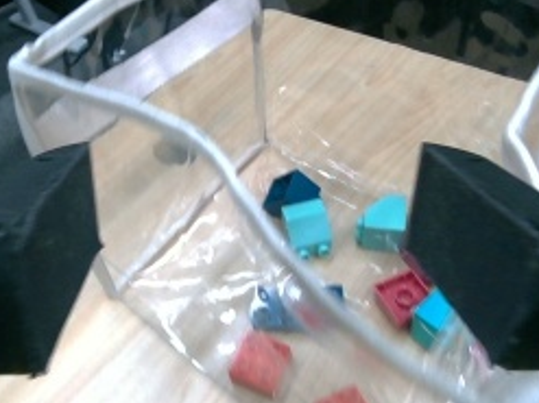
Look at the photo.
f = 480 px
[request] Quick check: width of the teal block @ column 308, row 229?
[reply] ~1.2 in
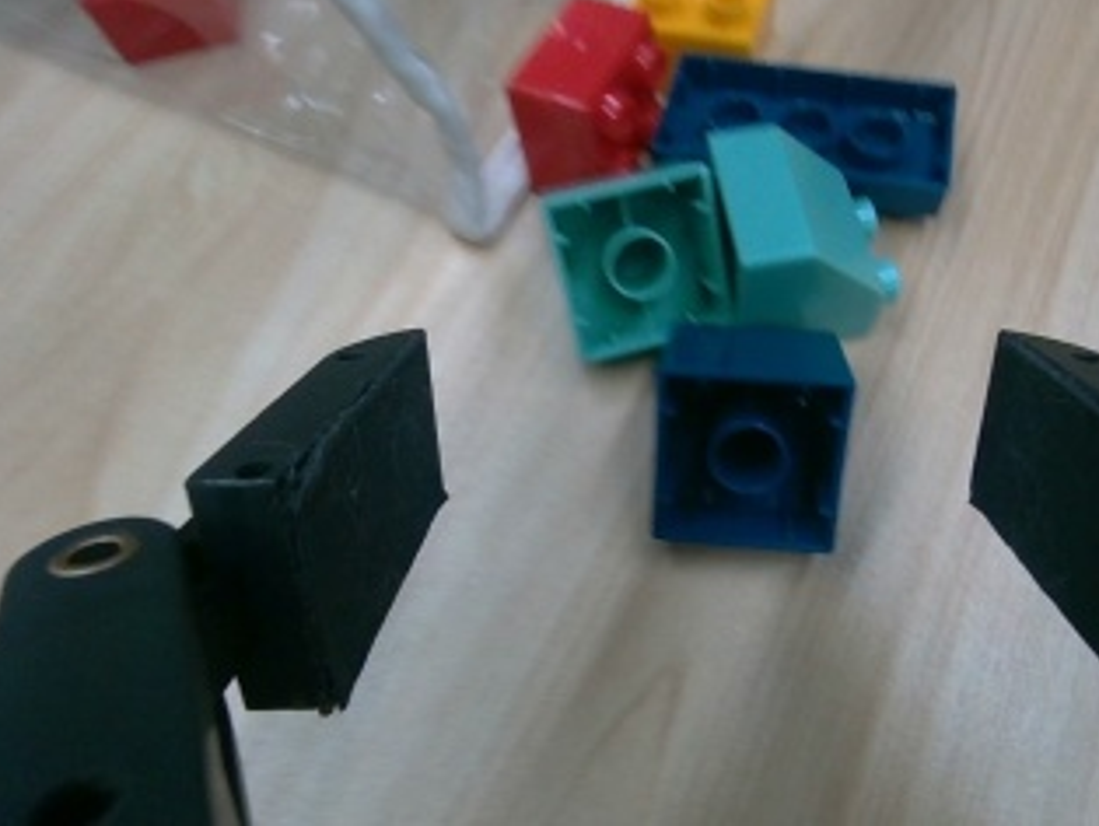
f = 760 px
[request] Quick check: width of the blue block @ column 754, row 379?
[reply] ~1.2 in
